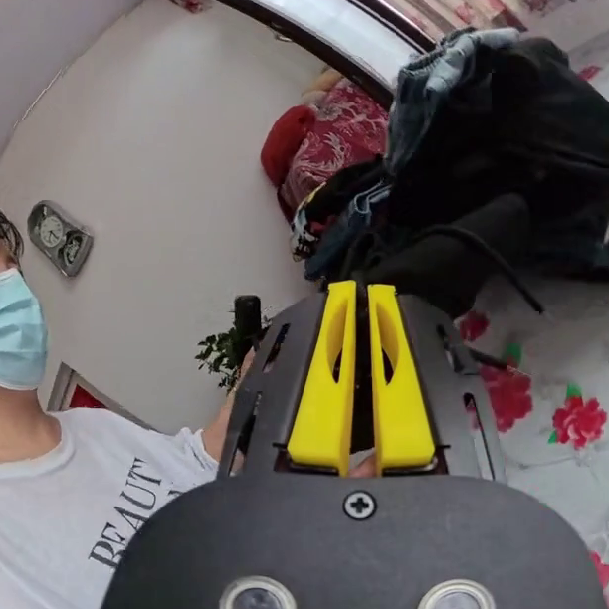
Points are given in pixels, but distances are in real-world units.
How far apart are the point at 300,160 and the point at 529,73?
106.2cm

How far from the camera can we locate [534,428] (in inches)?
12.62

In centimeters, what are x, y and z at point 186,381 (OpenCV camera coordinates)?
(-68.9, 44.4, 153.1)

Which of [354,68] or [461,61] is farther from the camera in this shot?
[354,68]

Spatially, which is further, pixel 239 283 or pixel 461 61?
pixel 239 283

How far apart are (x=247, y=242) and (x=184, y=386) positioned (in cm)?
90.7

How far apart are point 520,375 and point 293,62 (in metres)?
2.144

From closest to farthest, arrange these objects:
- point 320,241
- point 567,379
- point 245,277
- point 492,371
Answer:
point 567,379 < point 492,371 < point 320,241 < point 245,277

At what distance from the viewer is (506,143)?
0.264 meters

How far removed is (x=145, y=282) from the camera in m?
1.447

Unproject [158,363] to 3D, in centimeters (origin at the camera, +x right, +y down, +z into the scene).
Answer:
(-83.9, 33.9, 148.7)

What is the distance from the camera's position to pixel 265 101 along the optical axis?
1509mm

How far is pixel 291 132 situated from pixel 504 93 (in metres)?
1.211

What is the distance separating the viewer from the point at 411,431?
2.40 inches

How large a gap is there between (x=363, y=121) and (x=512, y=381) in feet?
3.808

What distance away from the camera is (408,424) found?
63mm

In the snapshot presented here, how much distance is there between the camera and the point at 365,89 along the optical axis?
1.047 meters

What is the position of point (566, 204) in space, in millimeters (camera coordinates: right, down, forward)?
(337, -129, 241)

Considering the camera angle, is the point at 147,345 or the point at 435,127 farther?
the point at 147,345

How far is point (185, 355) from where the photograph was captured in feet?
4.999

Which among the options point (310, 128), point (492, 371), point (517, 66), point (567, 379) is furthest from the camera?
point (310, 128)

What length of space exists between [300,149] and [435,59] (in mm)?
1010

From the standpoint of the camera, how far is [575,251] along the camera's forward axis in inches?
10.46
